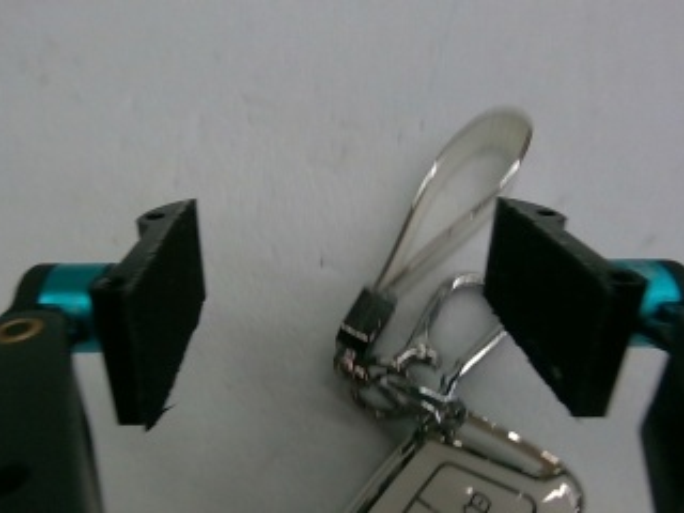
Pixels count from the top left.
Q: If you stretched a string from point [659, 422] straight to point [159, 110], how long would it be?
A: about 6.5 inches
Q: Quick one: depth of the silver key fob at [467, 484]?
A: about 4.0 inches
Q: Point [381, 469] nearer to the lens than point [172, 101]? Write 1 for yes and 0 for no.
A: 1
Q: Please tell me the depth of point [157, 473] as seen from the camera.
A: about 4.3 inches
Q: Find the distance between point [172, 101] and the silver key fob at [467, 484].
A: about 6.0 inches
